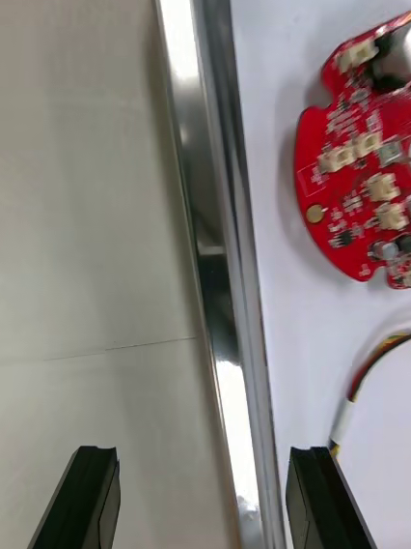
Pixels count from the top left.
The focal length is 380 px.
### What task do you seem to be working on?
Possibly handling electronic parts

### what is distance of the round red circuit board at x=371, y=172 to the camera
Answer in centimetres. Digits only.
13.5

### How far away does the surface at x=192, y=531 sit from the point where this was shot, in centimetres? Digits only.
19.3

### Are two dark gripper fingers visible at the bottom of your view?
Yes, two dark gripper fingers are visible at the bottom.

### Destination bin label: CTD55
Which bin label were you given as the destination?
The destination bin label is CTD55.

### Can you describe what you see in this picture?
A red circuit board and some thin wires lie on a white surface with a shiny metal edge, next to a pale floor.

